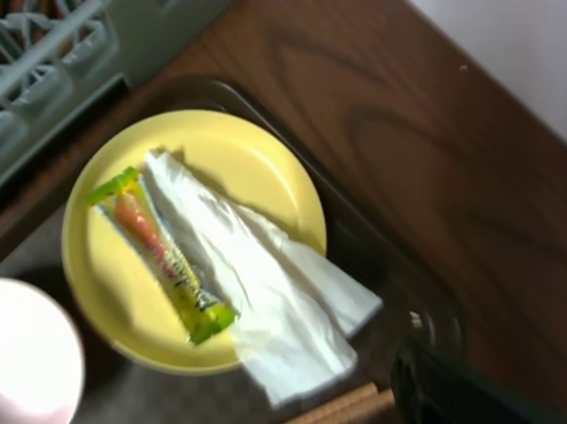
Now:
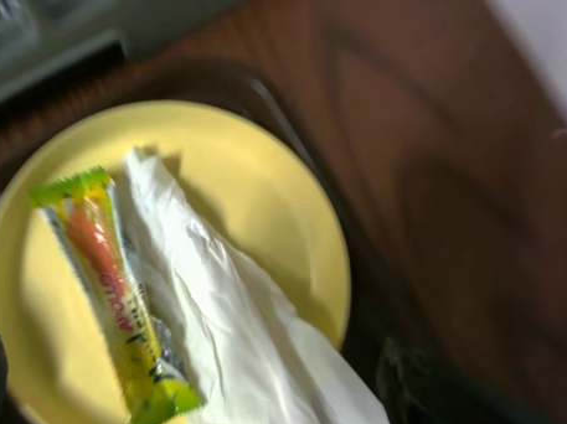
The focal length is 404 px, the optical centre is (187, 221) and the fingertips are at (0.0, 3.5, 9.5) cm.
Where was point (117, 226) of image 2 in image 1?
[150, 204]
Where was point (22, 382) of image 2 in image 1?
[108, 329]
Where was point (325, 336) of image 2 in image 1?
[312, 248]
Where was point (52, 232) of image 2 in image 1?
[106, 219]
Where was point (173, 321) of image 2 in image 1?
[204, 264]
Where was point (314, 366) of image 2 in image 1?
[309, 271]
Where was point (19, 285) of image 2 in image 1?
[90, 264]
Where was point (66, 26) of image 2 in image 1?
[89, 77]
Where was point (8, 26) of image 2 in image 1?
[53, 87]
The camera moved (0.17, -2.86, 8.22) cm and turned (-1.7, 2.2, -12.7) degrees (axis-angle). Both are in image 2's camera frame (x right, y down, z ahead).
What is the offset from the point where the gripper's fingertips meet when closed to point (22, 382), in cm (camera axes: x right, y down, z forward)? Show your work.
Same point in image 1: (108, 329)
Lens distortion: small
Corrected for the turn = (108, 329) rotated by (1.7, -2.2, 12.7) degrees = (72, 296)
Parallax in y = 296 - 382 = -86 px
Pixels from centre = 296 - 221 = 75 px
Depth = (focal length * move down - pixels from centre * move ahead) / parallax = (404 * (-2.86) - 75 * 8.22) / (-86) = (-1155.44 - 616.5) / (-86) = -1771.94 / (-86) = 20.6 cm
Right of the camera = (x - centre x) * depth / focal length = (22 - 187) * 20.6 / 404 = -8.4 cm
Down from the camera = (y - centre y) * depth / focal length = (382 - 221) * 20.6 / 404 = 8.2 cm
Offset = (right, down, depth) - fingertips = (-8.4, 8.2, 20.6) - (0.0, 3.5, 9.5) = (-8.4, 4.7, 11.1) cm
Between the fingers? no
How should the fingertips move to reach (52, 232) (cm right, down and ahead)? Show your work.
Same point in image 1: (106, 219)
Lens distortion: small
Corrected for the turn = (106, 219) rotated by (1.7, -2.2, 12.7) degrees = (94, 187)
Parallax in y = 187 - 232 = -45 px
Pixels from centre = 187 - 221 = -34 px
Depth = (focal length * move down - pixels from centre * move ahead) / parallax = (404 * (-2.86) - (-34) * 8.22) / (-45) = (-1155.44 - (-279.48)) / (-45) = -875.96 / (-45) = 19.5 cm
Right of the camera = (x - centre x) * depth / focal length = (52 - 187) * 19.5 / 404 = -6.5 cm
Down from the camera = (y - centre y) * depth / focal length = (232 - 221) * 19.5 / 404 = 0.5 cm
Offset = (right, down, depth) - fingertips = (-6.5, 0.5, 19.5) - (0.0, 3.5, 9.5) = (-6.5, -3.0, 10.0) cm
Between the fingers? no
